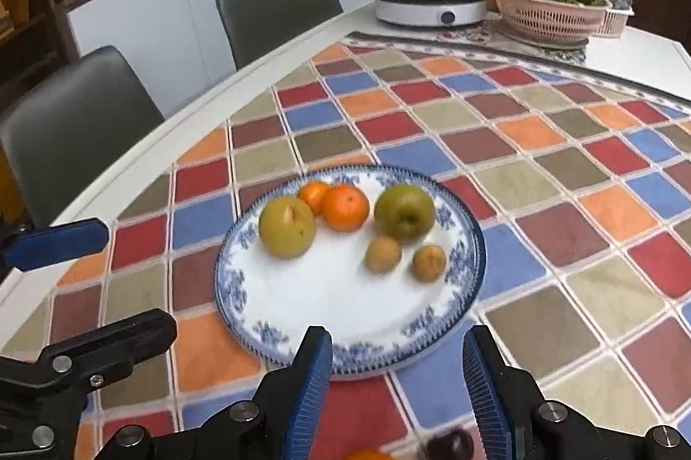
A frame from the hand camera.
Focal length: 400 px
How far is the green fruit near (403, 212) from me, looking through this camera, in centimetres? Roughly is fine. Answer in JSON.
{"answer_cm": 30}

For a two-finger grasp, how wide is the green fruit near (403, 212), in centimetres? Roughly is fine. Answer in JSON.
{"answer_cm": 5}

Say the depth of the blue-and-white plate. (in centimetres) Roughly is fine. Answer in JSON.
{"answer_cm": 28}

